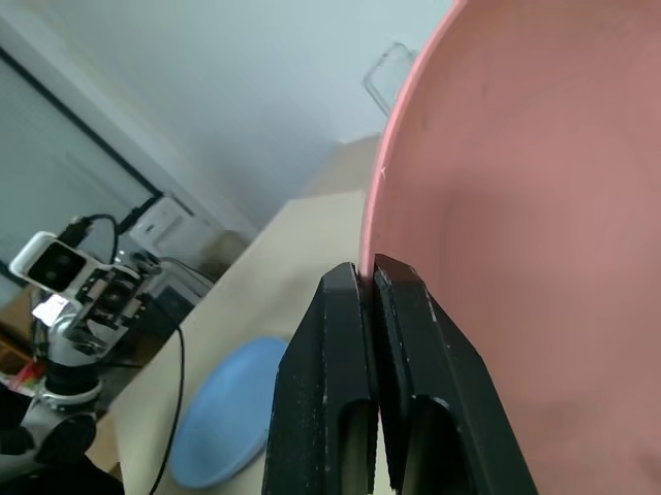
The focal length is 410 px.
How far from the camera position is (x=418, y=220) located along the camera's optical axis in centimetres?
10.8

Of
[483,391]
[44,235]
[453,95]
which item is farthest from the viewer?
[44,235]

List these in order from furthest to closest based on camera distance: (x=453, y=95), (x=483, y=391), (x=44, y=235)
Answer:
(x=44, y=235), (x=453, y=95), (x=483, y=391)

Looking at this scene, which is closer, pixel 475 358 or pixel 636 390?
pixel 475 358

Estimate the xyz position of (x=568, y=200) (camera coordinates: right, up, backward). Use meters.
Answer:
(0.078, 0.014, -0.128)

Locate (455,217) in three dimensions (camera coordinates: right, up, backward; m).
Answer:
(0.038, 0.008, -0.117)

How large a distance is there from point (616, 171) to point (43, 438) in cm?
56.8

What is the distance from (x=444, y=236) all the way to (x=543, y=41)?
0.06 meters

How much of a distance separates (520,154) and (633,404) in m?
0.08

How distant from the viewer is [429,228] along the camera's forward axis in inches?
4.35

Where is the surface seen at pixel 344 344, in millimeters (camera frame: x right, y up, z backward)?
(4, -16, -66)

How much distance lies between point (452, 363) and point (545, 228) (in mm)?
82

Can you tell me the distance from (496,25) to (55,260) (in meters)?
0.39

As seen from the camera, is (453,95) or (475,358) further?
(453,95)

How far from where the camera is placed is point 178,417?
0.61 metres

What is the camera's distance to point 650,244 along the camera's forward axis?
12.9 centimetres

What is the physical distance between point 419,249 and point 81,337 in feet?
1.47

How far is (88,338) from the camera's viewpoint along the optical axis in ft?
1.46

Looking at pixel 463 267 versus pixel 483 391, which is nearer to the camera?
pixel 483 391

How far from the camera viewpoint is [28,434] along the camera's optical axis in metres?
0.45

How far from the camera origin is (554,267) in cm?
12.5

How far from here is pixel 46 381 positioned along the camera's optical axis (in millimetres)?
460

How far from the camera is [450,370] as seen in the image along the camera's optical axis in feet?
0.21
